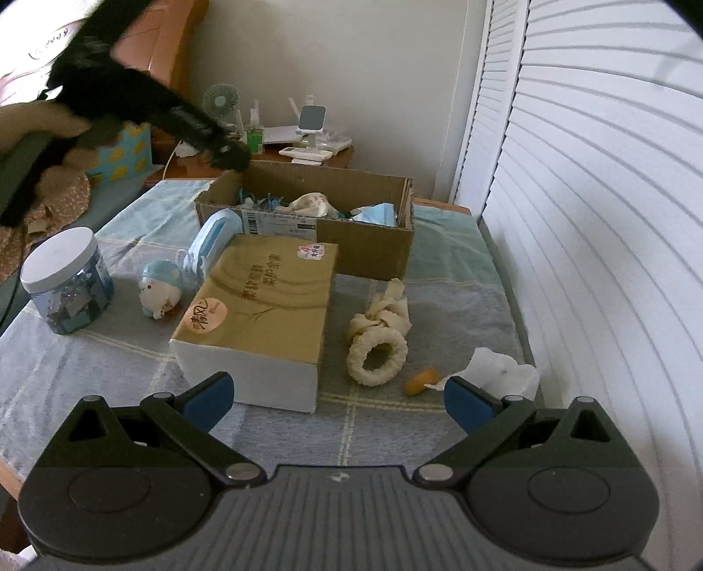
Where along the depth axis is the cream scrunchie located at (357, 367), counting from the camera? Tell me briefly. Roughly 233 mm from the viewpoint.
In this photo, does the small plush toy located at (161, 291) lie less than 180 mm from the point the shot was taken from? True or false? false
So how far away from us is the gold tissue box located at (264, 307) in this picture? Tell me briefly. I'd estimate 210 mm.
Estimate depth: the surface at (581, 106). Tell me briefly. Somewhere near 204 mm.
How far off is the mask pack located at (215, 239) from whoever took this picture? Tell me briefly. The mask pack located at (215, 239) sits about 261 mm away.
